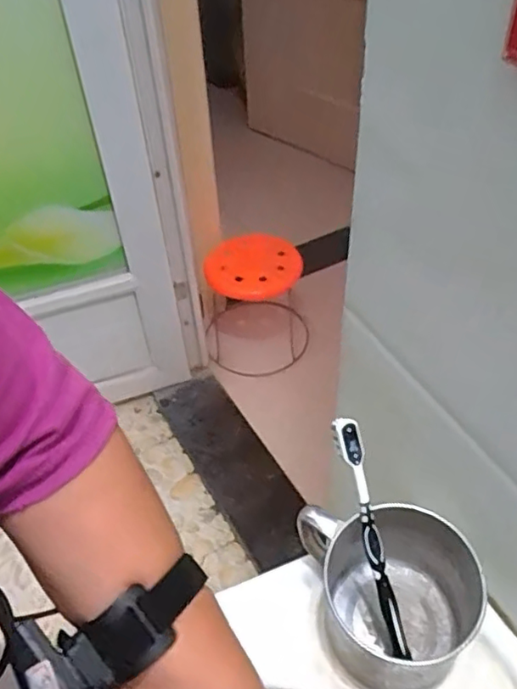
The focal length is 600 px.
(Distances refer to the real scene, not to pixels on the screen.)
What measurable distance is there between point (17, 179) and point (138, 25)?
326 mm

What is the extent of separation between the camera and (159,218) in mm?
1227

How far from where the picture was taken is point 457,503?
386 millimetres

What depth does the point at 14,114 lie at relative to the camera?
0.980m

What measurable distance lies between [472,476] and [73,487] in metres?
0.229

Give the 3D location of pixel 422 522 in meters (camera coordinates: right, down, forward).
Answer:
(0.105, 0.114, 0.389)

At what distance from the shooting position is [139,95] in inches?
41.22

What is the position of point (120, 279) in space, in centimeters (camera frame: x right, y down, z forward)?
(-28.5, -13.4, 124.3)

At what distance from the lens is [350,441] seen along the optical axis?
0.363m

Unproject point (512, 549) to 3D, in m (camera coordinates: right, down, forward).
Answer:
(0.149, 0.120, 0.356)

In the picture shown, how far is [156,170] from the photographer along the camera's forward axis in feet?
3.749

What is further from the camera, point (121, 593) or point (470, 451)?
point (470, 451)

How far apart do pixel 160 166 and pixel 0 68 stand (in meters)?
0.314

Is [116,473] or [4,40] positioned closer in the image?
[116,473]

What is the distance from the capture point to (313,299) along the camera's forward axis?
65.74 inches

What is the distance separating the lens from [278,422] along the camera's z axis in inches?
59.13

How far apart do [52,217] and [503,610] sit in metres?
0.956

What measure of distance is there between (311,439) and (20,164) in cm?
88.4

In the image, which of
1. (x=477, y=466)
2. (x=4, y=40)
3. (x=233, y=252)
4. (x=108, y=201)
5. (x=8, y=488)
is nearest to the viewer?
(x=8, y=488)

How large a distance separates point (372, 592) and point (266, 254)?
3.587ft

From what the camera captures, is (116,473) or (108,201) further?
(108,201)

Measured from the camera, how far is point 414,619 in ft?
1.361

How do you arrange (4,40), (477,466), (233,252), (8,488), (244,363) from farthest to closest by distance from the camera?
(244,363) > (233,252) > (4,40) > (477,466) > (8,488)
